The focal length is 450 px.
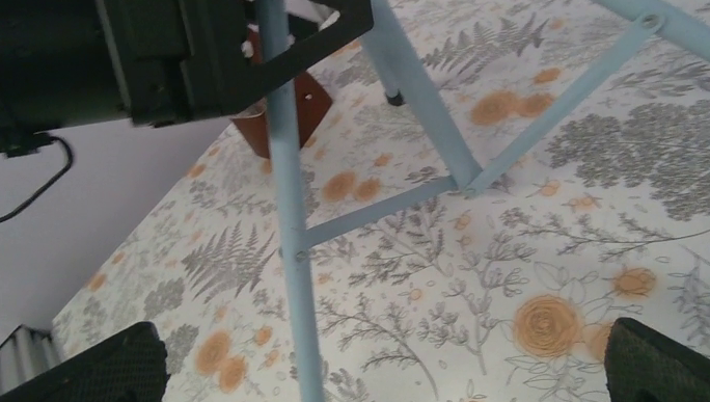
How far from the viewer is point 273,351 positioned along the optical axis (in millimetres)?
370

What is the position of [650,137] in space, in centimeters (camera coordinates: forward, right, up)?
(29.8, 20.7, 4.4)

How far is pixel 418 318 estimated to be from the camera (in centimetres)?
31.4

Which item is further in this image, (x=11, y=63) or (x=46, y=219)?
(x=46, y=219)

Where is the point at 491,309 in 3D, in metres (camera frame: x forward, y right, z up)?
(0.286, 0.089, -0.070)

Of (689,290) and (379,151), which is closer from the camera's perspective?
(689,290)

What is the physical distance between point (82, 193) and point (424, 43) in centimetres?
53.5

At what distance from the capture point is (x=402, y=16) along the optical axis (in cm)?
65.0

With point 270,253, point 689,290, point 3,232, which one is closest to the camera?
point 689,290

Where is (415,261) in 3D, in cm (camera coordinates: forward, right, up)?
(34.7, 4.8, -4.7)

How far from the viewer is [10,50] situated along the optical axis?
0.144 meters

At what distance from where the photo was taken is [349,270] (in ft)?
1.252

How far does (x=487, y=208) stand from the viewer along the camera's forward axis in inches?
13.40

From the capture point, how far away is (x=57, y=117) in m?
0.161

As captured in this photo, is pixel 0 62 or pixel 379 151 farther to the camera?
pixel 379 151

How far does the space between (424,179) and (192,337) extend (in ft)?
0.883

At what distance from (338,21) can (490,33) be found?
37.1 centimetres

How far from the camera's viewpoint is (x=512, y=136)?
0.373 meters

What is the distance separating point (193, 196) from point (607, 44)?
54.1 cm

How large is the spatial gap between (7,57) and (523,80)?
38.5 centimetres

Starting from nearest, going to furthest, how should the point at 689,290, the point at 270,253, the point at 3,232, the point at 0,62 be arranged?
the point at 0,62 → the point at 689,290 → the point at 270,253 → the point at 3,232

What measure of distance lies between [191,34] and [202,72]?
12 millimetres

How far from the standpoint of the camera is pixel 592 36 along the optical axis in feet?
1.300
